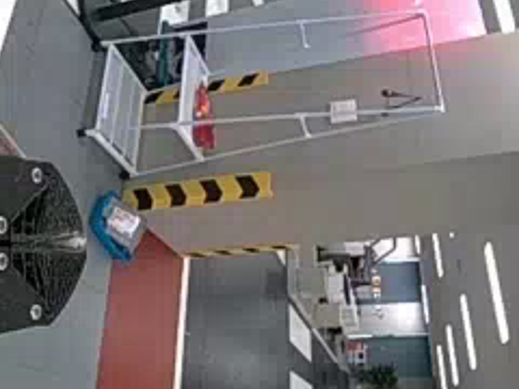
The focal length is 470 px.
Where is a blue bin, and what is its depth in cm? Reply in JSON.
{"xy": [100, 227], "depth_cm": 217.1}
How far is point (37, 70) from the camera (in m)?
1.912
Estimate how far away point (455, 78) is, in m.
2.166
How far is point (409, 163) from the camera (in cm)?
206.3
